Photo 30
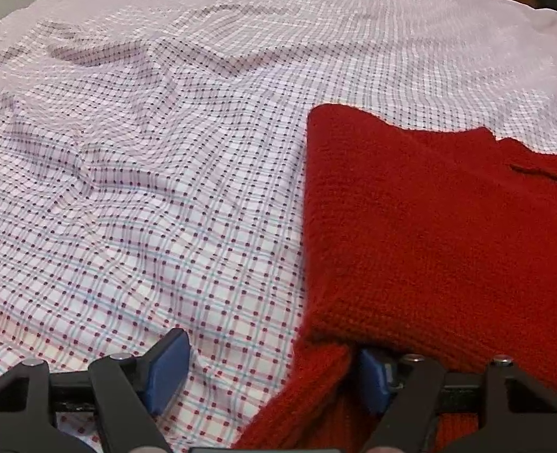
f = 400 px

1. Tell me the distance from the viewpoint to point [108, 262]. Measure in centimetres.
Looks like 18 centimetres.
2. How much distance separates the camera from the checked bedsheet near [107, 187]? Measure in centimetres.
Close to 22 centimetres.
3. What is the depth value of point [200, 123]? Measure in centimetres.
It's roughly 26 centimetres from the lens.
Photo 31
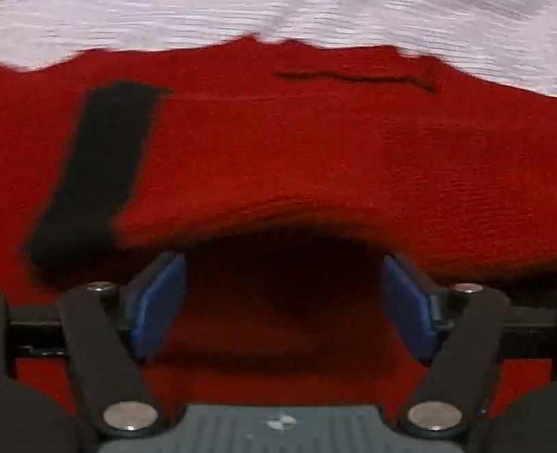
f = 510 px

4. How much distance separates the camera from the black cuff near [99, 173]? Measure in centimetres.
Maybe 22 centimetres.
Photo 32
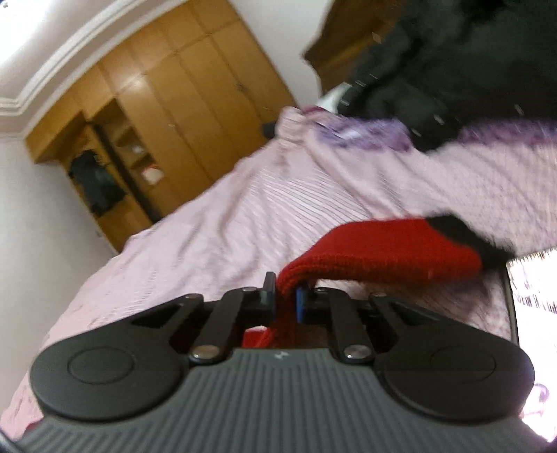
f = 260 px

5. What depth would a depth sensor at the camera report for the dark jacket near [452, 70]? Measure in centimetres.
It's roughly 27 centimetres from the lens.
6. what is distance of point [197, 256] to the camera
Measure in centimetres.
Its depth is about 52 centimetres.
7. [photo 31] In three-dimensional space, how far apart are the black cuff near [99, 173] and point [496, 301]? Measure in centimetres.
Straight line: 17 centimetres.
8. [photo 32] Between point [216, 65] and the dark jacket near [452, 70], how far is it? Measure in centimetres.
Around 270 centimetres.
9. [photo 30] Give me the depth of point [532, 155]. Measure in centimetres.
The camera is 27 centimetres from point [532, 155].
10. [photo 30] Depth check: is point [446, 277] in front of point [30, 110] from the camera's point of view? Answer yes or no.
yes
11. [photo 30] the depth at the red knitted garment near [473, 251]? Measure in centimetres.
Around 15 centimetres.
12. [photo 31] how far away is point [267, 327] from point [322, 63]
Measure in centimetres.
I'd say 21 centimetres.
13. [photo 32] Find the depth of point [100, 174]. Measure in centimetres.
Looks like 264 centimetres.
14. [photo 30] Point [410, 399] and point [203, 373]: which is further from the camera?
Point [203, 373] lies farther out.
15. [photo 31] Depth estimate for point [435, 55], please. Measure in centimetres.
Estimated at 38 centimetres.
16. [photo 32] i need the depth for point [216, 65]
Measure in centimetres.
About 237 centimetres from the camera.
